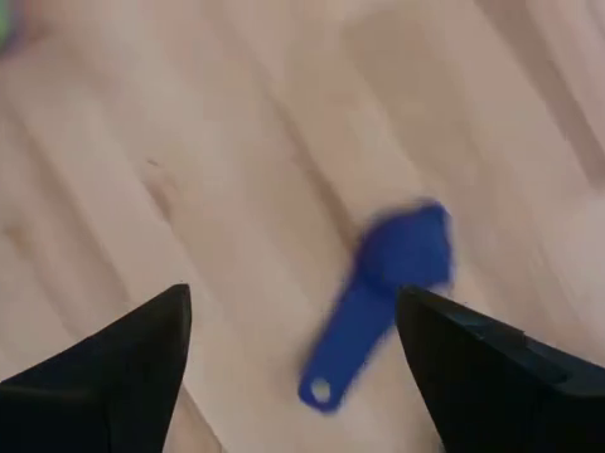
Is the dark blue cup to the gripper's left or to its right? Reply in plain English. For alignment with the dark blue cup, the direction of travel is right.
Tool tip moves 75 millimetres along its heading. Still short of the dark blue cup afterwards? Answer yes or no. Yes
